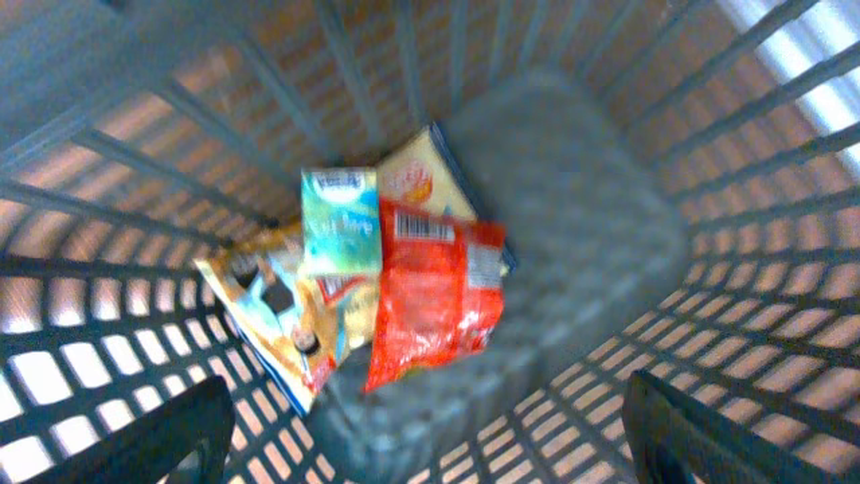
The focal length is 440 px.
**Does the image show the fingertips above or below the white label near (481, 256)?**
below

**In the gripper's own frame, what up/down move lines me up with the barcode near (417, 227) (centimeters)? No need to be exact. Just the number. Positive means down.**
6

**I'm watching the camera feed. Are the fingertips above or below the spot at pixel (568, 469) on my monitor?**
above

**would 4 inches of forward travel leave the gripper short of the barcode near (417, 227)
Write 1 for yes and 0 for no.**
1

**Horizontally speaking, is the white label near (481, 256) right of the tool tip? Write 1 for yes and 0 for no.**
1

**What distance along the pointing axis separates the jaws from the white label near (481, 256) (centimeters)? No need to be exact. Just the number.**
22

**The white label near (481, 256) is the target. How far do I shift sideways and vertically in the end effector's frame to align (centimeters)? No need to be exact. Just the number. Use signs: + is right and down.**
(4, 8)

